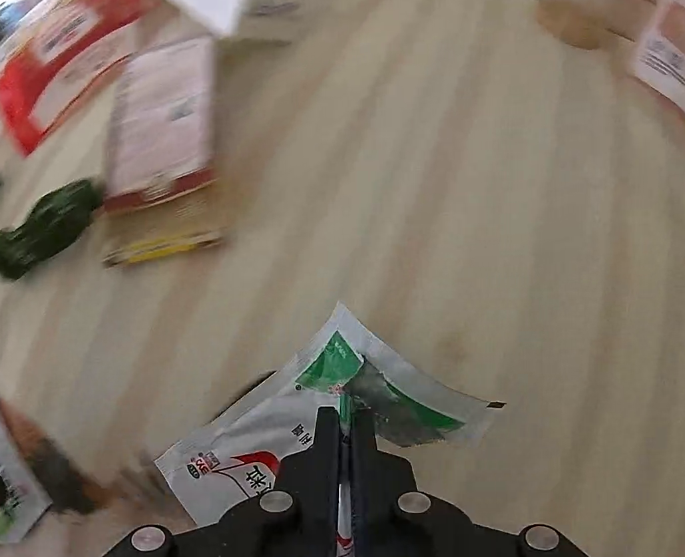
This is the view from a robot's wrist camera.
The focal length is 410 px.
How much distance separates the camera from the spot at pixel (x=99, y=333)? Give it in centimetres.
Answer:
16.0 cm
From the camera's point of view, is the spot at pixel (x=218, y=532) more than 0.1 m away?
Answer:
nope
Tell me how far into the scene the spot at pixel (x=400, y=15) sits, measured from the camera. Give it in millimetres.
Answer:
241 mm
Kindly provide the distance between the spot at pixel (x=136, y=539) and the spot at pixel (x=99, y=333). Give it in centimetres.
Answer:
12.3 cm
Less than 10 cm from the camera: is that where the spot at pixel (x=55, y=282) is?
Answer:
nope
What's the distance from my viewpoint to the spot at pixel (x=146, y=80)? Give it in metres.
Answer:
0.193 m
